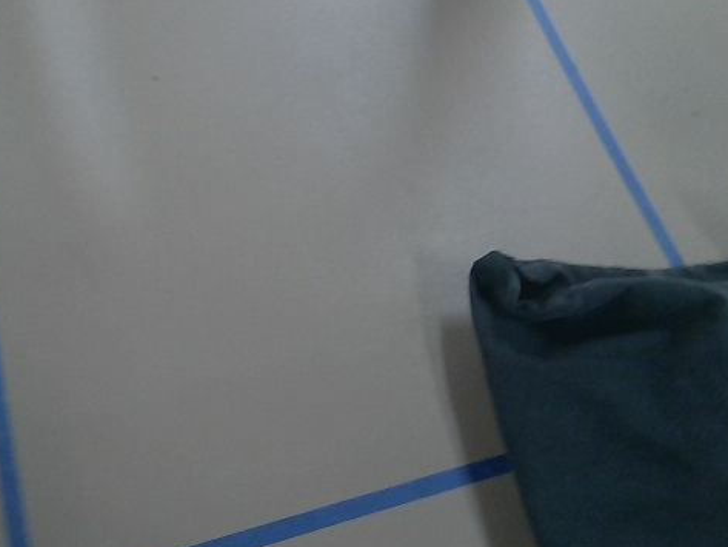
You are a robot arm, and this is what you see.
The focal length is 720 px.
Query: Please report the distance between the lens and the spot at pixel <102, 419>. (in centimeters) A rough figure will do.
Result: 36
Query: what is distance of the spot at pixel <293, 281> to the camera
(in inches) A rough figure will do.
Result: 16
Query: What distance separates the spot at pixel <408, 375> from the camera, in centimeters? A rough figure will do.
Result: 39
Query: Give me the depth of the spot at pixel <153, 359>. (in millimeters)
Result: 373
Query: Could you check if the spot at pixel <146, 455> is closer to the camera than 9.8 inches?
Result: no
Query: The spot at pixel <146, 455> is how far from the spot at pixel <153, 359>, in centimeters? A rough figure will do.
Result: 5
